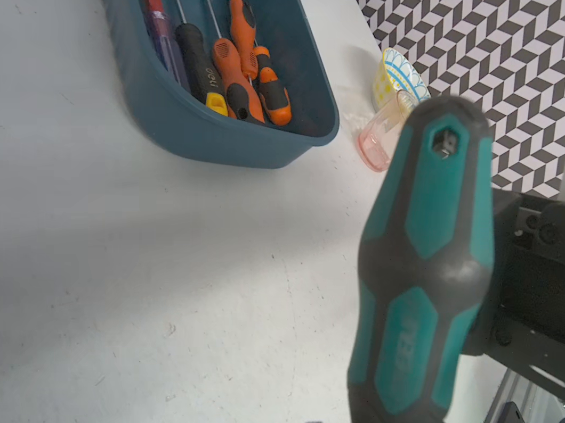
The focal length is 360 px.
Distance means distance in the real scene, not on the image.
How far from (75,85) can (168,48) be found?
0.256ft

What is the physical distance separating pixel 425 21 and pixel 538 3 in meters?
0.186

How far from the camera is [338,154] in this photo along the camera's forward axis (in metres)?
0.424

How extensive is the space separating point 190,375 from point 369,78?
1.619ft

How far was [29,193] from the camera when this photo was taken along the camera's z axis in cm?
22.5

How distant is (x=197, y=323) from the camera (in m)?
0.246

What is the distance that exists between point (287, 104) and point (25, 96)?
188 mm

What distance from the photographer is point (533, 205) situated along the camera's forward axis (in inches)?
4.80

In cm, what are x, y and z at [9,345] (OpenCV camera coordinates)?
(-12.4, 5.9, 19.2)

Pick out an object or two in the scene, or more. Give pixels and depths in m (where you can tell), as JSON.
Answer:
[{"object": "screwdriver", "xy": [424, 247]}, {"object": "storage box", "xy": [214, 148], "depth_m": 0.272}]

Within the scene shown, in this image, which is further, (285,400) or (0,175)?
(285,400)

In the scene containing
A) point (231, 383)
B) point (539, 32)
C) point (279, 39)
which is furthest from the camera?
point (539, 32)

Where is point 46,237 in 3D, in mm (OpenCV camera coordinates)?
(-123, 14, 220)

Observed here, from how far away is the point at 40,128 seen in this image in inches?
9.54

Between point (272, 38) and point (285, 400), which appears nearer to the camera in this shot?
point (285, 400)

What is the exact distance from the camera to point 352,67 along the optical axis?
21.54 inches

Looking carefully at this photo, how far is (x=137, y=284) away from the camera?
0.236 metres

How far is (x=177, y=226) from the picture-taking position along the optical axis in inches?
10.52
